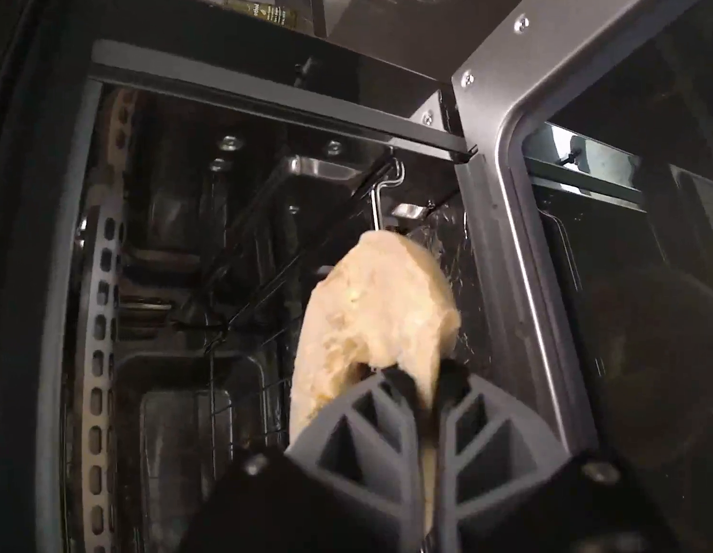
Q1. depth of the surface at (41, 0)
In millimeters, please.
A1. Depth: 136 millimeters.

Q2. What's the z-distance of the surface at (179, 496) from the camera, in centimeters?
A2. The camera is 38.0 centimeters from the surface at (179, 496).

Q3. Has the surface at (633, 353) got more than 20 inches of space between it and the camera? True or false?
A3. false

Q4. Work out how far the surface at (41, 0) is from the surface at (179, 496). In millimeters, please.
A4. approx 362 millimeters

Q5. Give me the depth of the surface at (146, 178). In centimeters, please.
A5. It's about 20.3 centimeters away.

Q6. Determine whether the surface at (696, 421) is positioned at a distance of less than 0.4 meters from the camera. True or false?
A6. true

